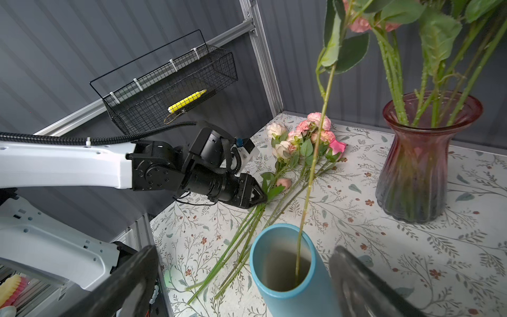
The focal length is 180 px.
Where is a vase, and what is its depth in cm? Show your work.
Position in the image: (307, 299)
Opposite edges: (260, 293), (323, 262)
Size in the image = √((323 − 260)² + (293 − 262)²) = 70 px
Real size ≈ 6.9 cm
Distance from the camera = focal length × real size / size in the image = 180 × 6.9 / 70 = 17.7 cm
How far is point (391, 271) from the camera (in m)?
0.309
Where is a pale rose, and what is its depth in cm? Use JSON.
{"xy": [314, 117], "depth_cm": 56.3}
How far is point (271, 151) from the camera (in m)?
0.680
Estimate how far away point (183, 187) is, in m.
0.298
